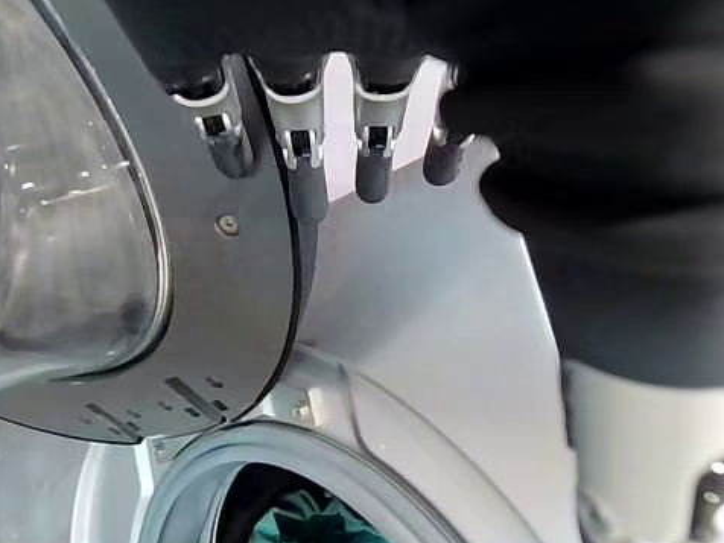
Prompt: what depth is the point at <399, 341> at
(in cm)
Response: Around 25.8 cm.

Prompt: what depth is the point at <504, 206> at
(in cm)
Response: Around 6.9 cm.

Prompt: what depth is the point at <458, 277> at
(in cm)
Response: Around 24.1 cm.

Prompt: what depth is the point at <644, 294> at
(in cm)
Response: Around 6.2 cm.

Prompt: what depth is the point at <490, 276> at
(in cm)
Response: Around 23.3 cm.

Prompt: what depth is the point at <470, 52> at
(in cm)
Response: Around 6.1 cm.

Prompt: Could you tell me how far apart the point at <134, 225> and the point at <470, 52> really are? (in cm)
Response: Around 18.2 cm.

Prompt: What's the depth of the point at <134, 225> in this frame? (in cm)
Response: Around 20.3 cm.

